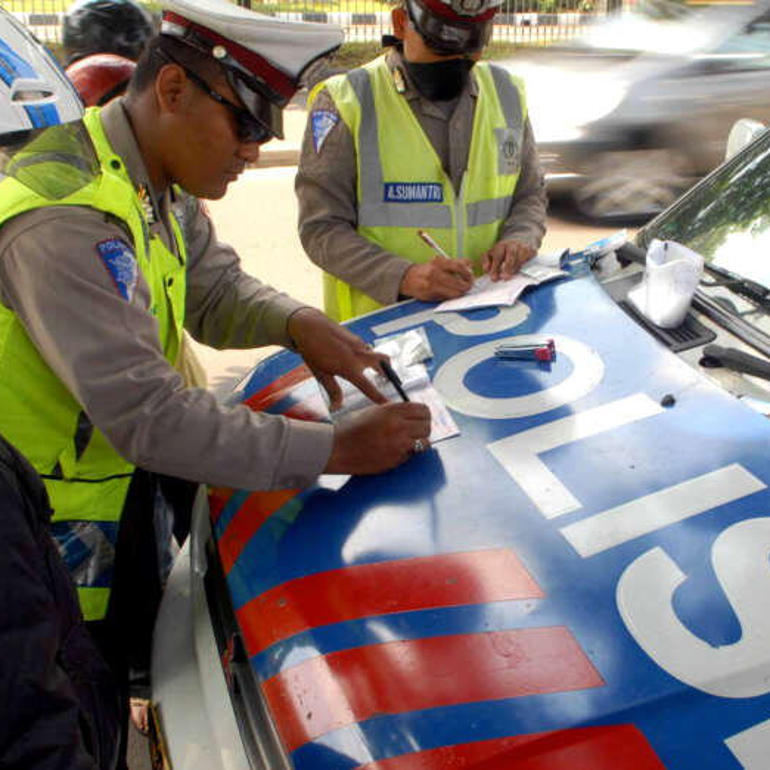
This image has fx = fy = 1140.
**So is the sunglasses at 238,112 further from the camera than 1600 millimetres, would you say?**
No

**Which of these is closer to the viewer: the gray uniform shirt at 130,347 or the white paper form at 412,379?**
The gray uniform shirt

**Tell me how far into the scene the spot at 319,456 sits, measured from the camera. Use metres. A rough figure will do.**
1.23 metres

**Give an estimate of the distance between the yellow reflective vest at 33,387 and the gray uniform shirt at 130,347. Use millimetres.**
157 millimetres

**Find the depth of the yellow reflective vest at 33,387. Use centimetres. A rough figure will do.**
125 centimetres

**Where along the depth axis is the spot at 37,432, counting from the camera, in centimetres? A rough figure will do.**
127 centimetres

